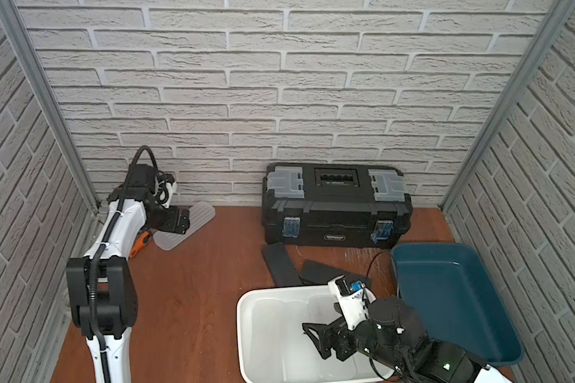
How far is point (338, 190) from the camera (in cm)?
103.4
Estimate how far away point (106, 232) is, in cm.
64.3
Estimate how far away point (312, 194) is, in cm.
101.7
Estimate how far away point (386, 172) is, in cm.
107.6
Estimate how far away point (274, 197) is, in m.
1.015
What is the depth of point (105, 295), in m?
0.592
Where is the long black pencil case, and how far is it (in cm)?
(283, 273), 104.3 cm
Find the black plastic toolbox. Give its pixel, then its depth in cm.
(313, 204), 99.4 cm
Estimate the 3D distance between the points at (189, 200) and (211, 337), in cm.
51.6
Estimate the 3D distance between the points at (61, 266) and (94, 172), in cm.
31.2
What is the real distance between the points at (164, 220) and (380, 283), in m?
0.618
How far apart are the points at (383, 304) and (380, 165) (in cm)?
71.2
